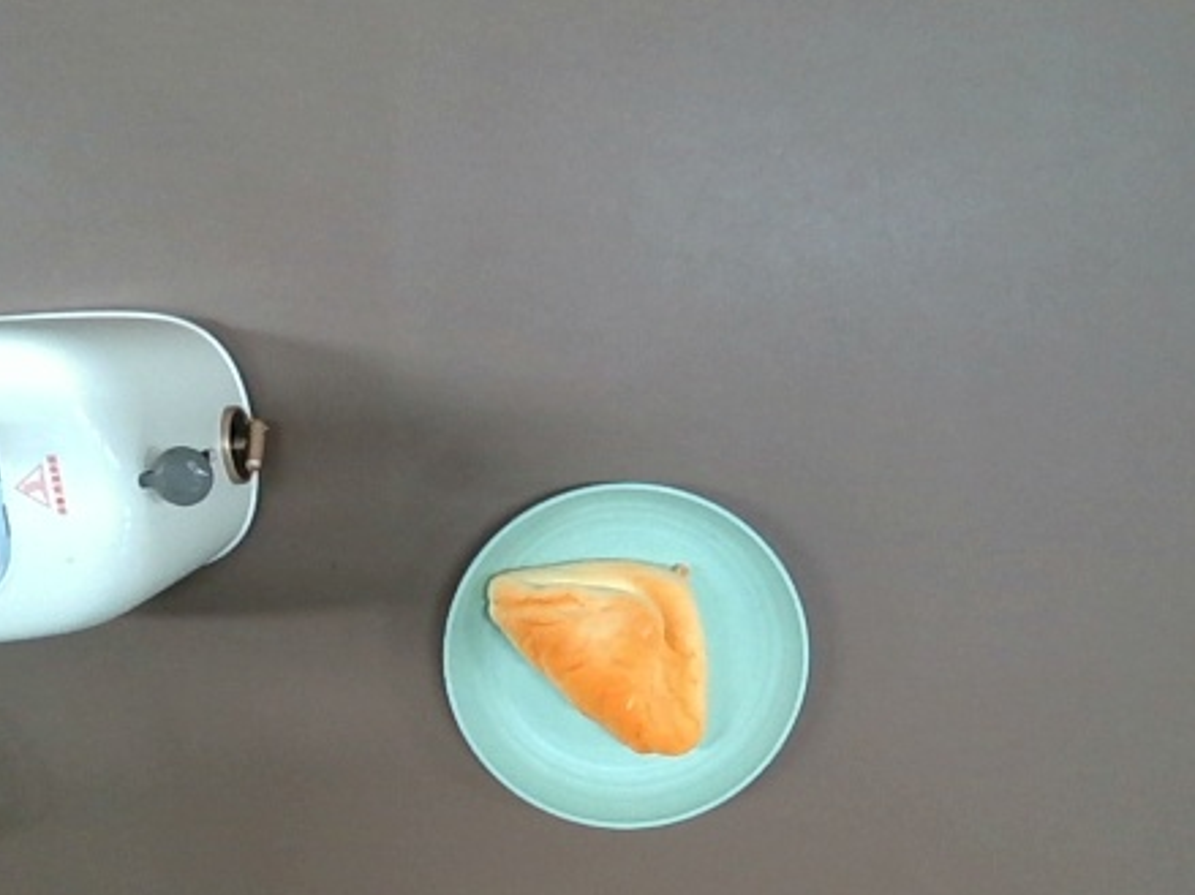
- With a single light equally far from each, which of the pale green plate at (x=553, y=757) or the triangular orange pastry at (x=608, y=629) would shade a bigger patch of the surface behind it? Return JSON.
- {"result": "the pale green plate"}
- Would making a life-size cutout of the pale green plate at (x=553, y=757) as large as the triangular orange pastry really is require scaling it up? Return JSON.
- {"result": "no"}
